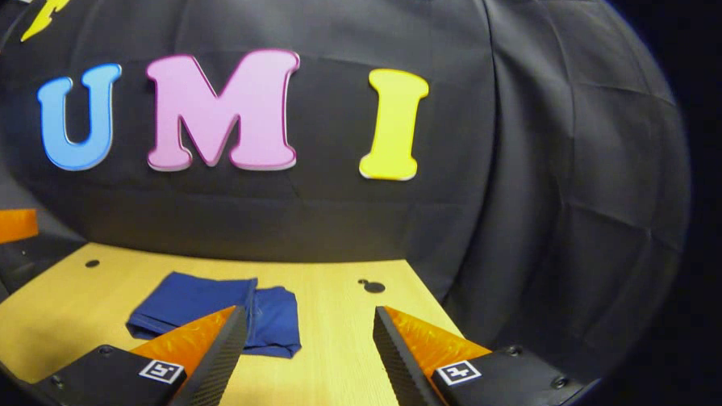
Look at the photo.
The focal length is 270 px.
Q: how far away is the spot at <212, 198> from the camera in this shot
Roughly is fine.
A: roughly 21 inches
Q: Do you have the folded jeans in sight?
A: yep
